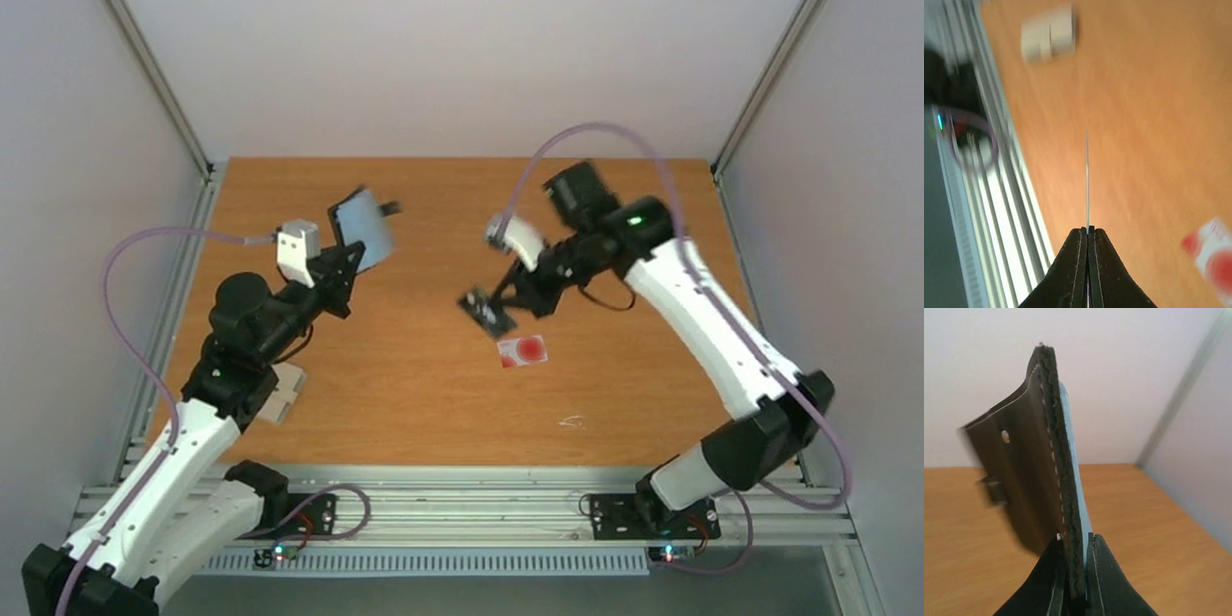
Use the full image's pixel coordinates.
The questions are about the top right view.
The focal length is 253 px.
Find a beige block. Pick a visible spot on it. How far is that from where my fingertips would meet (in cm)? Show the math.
Where the fingertips would meet: pixel (1087, 241), depth ~ 9.5 cm
Beige block: pixel (1050, 32), depth ~ 45.4 cm
Ahead = object depth - fingertip depth = 45.4 - 9.5 = 35.9 cm
Right of the fingertips ~ -6.5 cm
Down from the fingertips ~ -25.0 cm
Straight-line distance = sqrt(ahead**2 + right**2 + down**2) = sqrt(35.9**2 + (-6.5)**2 + (-25.0)**2) = 44.2 cm
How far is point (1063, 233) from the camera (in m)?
0.379
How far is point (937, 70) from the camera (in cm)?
39.2
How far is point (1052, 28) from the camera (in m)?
0.453
